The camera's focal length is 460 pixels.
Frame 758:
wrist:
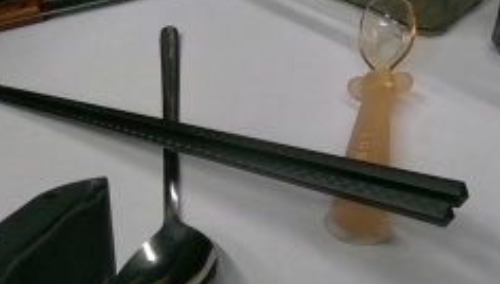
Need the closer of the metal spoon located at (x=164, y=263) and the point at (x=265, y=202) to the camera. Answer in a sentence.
The closer one is the metal spoon located at (x=164, y=263).
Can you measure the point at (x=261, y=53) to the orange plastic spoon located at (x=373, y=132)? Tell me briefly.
About 90 millimetres apart.
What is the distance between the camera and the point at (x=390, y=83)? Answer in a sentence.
Its depth is about 186 millimetres.
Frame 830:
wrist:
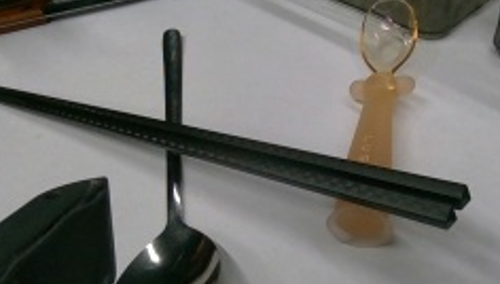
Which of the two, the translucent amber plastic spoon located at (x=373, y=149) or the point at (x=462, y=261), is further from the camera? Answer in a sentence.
The farther one is the translucent amber plastic spoon located at (x=373, y=149).
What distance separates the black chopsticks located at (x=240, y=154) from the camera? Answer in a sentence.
That's 163 millimetres.
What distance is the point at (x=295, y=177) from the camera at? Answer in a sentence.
The point at (x=295, y=177) sits about 149 millimetres away.
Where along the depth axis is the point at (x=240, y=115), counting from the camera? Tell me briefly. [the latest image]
Estimated at 208 millimetres.
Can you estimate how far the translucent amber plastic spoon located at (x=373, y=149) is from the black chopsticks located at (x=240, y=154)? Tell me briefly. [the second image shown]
47 millimetres
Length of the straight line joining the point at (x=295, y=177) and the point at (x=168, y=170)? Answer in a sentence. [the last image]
I get 63 millimetres.
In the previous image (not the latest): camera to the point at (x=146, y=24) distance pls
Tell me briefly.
Looks like 278 millimetres.
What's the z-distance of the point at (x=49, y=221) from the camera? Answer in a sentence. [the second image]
It's about 69 millimetres away.
